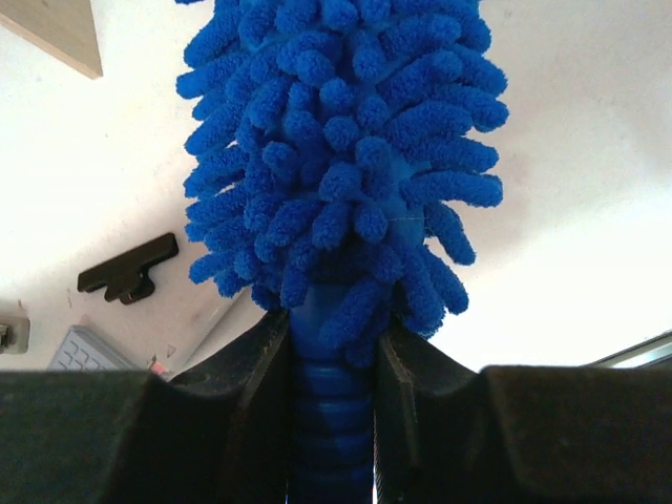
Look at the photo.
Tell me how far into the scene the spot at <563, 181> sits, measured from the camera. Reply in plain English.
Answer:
The spot at <563, 181> sits about 0.289 metres away.
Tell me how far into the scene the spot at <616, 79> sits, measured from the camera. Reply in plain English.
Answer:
The spot at <616, 79> sits about 0.286 metres away.
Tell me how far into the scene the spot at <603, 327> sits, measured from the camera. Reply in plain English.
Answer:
The spot at <603, 327> sits about 0.278 metres away.
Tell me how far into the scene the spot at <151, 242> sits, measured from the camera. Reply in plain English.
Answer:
The spot at <151, 242> sits about 0.352 metres away.
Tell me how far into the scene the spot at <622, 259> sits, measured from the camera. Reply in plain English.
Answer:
The spot at <622, 259> sits about 0.278 metres away.
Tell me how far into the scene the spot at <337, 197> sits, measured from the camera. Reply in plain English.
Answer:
The spot at <337, 197> sits about 0.098 metres away.
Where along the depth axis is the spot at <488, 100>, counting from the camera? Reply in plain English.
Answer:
0.107 metres from the camera.
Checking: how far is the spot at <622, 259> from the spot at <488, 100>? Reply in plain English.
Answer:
They're about 0.235 metres apart.
